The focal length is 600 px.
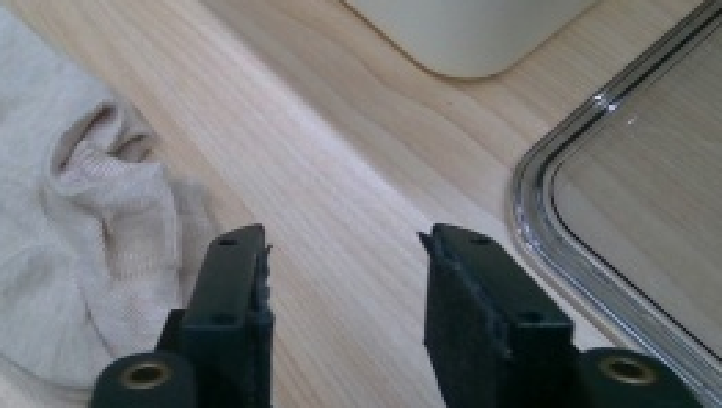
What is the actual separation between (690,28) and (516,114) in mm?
81

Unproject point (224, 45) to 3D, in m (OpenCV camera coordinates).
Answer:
(-0.053, -0.060, 0.227)

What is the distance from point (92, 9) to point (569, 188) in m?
0.192

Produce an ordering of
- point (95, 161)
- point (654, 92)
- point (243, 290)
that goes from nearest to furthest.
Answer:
point (243, 290) < point (95, 161) < point (654, 92)

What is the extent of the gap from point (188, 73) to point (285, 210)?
69mm

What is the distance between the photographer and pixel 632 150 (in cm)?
21.6

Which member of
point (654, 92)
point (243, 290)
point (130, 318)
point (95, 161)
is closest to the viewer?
point (243, 290)

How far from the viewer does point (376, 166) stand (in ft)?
0.678

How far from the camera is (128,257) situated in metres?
0.184

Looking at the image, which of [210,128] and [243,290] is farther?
[210,128]

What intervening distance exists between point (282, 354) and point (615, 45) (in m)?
0.170

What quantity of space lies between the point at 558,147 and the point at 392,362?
0.313 feet

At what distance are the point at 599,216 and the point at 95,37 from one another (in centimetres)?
19.4

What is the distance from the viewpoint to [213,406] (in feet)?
0.241

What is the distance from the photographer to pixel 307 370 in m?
0.172

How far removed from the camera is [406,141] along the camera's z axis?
21.2cm

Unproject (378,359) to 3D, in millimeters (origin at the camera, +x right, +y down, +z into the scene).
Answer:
(5, 46, 175)

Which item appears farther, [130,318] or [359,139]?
[359,139]

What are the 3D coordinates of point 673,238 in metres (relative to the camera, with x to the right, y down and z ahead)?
(0.098, 0.011, 0.201)

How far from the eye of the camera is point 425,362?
17.6 cm

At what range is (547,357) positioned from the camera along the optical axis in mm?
74

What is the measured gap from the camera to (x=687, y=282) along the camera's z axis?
0.637ft

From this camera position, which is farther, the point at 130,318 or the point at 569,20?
the point at 569,20
